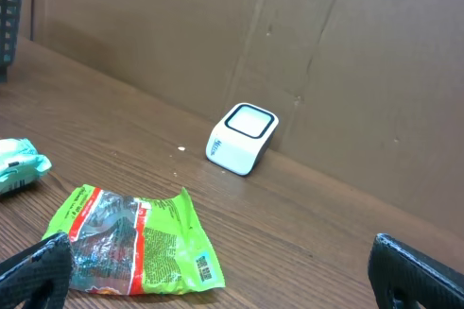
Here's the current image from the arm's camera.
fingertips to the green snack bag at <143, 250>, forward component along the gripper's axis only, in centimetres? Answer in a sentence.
For the fingertips to be even with the green snack bag at <143, 250>, the arm must advance 14.5 cm.
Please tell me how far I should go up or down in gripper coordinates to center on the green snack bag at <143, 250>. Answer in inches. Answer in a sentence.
The TCP, moving up or down in the tool frame to center on the green snack bag at <143, 250>, needs to go 5.7 in down.
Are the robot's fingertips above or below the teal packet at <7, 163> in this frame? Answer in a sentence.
The robot's fingertips appear below the teal packet at <7, 163> in the frame.
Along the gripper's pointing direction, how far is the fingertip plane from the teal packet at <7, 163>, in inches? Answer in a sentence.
Counting only the direction the gripper points, the teal packet at <7, 163> is ahead of the jaw tips by 8.3 in.
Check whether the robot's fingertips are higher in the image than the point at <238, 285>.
Yes.
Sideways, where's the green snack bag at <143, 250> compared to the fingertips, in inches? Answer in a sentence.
The side offset from the fingertips to the green snack bag at <143, 250> works out to 2.9 in left.
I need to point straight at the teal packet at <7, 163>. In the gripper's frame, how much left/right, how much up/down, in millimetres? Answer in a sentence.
In the end effector's frame, pointing the fingers straight at the teal packet at <7, 163> calls for a shift of 229 mm left and 88 mm down.
